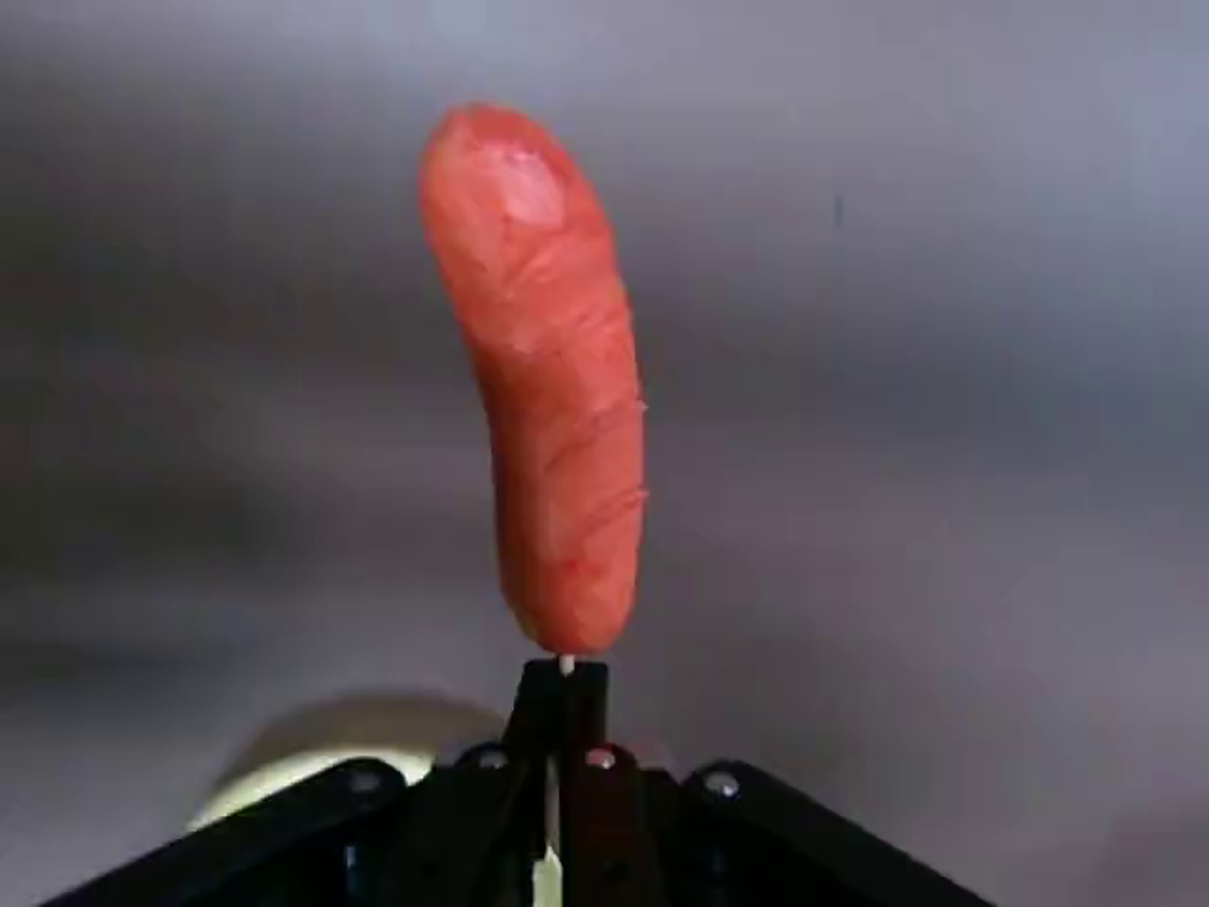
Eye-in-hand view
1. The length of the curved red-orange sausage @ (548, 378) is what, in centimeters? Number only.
8.7
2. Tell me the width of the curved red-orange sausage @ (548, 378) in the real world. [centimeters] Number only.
2.4
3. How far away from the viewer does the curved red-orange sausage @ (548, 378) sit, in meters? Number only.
0.109
